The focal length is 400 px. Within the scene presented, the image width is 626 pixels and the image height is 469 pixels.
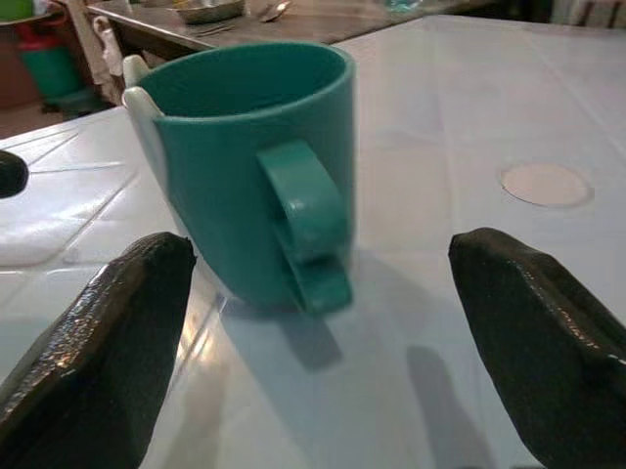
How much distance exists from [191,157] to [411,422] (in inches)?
4.40

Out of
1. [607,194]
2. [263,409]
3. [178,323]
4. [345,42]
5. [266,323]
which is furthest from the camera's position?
[345,42]

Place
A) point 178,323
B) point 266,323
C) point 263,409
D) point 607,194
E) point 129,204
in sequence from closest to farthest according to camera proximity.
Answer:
point 178,323
point 263,409
point 266,323
point 607,194
point 129,204

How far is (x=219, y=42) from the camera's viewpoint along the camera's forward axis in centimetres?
67.9

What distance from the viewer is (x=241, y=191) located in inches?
4.95

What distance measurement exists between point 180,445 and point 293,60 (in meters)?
0.156

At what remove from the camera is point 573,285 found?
67 mm

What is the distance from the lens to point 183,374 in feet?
0.503

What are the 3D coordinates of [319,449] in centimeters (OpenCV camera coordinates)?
(0.3, 7.2, 12.7)

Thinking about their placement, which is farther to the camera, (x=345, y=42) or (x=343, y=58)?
(x=345, y=42)

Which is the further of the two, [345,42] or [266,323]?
[345,42]

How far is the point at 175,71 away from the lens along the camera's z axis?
6.38 inches

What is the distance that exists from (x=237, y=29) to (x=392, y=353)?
75.8 cm

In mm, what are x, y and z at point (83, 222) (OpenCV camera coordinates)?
(-141, -4, 243)

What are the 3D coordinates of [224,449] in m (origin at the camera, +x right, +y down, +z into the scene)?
(-0.029, 0.073, 0.130)

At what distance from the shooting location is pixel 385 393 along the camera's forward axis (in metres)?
0.140

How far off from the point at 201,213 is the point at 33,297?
4.84 inches

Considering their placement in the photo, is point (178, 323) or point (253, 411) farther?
point (253, 411)

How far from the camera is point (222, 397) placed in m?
0.145

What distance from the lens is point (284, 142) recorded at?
0.120 m

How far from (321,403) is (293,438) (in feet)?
0.049

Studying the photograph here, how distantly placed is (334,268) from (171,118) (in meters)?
0.067

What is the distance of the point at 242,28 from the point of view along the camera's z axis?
0.747 meters
